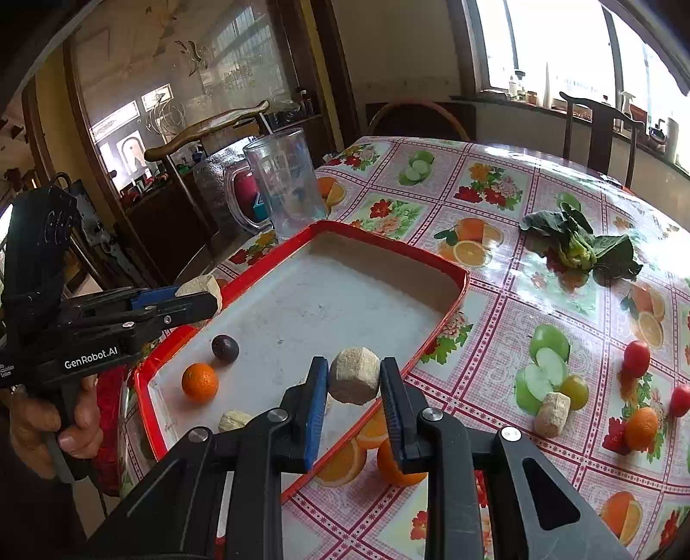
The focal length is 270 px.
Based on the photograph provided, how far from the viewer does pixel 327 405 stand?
0.190 meters

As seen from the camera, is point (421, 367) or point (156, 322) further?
point (421, 367)

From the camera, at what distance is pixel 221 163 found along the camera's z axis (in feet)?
2.013

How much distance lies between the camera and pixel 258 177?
0.292 meters

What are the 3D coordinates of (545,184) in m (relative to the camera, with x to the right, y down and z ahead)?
(0.291, -0.169, 0.294)

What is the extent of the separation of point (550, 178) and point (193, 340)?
535mm

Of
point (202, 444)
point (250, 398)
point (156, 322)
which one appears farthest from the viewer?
point (250, 398)

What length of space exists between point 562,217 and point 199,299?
0.406 metres

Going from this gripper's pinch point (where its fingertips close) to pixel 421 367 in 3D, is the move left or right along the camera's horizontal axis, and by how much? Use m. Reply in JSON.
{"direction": "right", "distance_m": 0.053}

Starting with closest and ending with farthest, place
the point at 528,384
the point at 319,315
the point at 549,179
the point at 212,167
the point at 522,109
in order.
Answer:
the point at 528,384 → the point at 319,315 → the point at 549,179 → the point at 212,167 → the point at 522,109

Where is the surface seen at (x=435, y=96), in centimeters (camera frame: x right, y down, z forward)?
(50.8, -121.5, 121.0)

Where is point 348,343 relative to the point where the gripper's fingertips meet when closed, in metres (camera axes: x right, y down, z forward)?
(-0.004, 0.004, 0.097)

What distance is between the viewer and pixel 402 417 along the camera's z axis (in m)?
0.080

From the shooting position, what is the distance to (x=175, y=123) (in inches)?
35.44

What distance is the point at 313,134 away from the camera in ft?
4.356

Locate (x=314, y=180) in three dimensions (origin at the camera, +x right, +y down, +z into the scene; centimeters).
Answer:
(-4.8, -14.8, 31.4)

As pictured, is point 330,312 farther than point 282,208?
No

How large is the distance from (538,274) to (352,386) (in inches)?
9.65

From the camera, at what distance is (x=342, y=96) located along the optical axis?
137.3 centimetres

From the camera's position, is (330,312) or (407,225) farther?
(407,225)

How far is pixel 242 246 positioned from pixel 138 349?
316 mm

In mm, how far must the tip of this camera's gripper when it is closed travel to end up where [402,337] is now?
99

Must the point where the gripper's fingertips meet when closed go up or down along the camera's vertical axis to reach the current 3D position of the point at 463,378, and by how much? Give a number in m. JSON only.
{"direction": "down", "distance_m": 0.026}

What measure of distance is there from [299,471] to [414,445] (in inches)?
1.39

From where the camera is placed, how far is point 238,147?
63.8 centimetres

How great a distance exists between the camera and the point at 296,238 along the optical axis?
0.315 meters

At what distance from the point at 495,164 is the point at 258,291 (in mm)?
394
